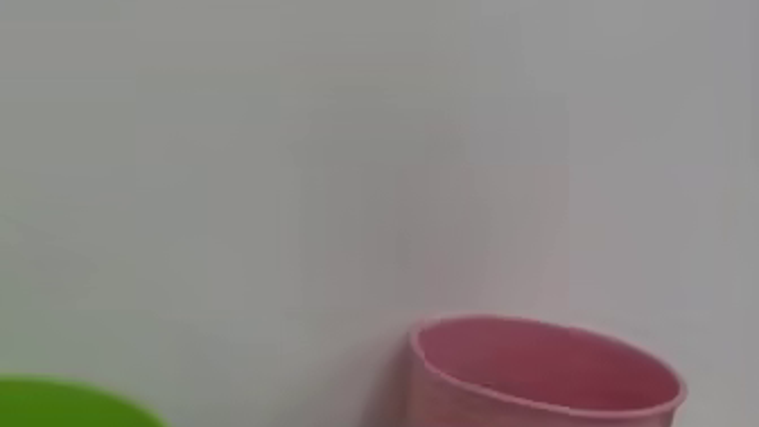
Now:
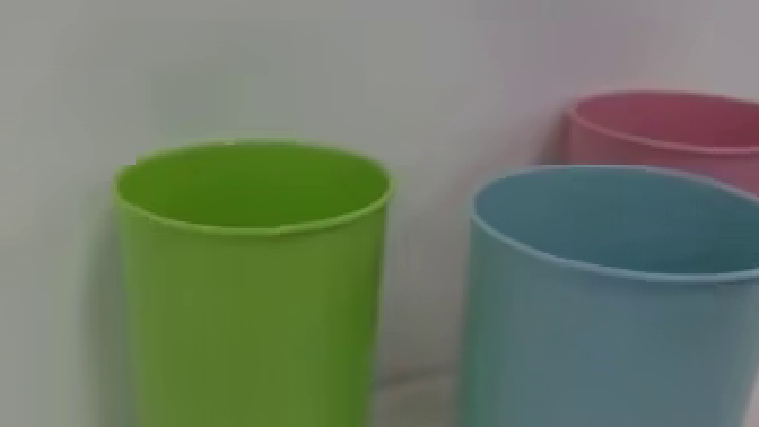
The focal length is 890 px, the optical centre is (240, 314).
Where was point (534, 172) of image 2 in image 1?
out of view
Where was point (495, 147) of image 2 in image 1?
[323, 378]
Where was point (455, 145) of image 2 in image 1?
[275, 376]
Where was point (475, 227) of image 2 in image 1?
out of view
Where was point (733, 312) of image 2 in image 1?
out of view
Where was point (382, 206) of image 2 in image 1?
out of view
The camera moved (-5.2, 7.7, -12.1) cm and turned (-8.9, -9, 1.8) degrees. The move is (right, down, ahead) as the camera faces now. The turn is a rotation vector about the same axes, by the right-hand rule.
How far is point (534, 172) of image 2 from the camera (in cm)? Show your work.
In image 1: out of view, so can't triangulate
Estimated depth ≈ 52.4 cm
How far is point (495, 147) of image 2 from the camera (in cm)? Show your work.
In image 1: (323, 378)
Lens distortion: small
Corrected for the turn = (323, 378) rotated by (8.9, 9, -1.8) degrees = (468, 234)
Parallax in y = 234 - 147 = 87 px
Pixels from centre = 234 - 314 = -80 px
Depth = (focal length * move down - pixels from centre * move ahead) / parallax = (890 * 7.7 - (-80) * (-12.1)) / 87 = (6853 - 968) / 87 = 5885 / 87 = 67.6 cm
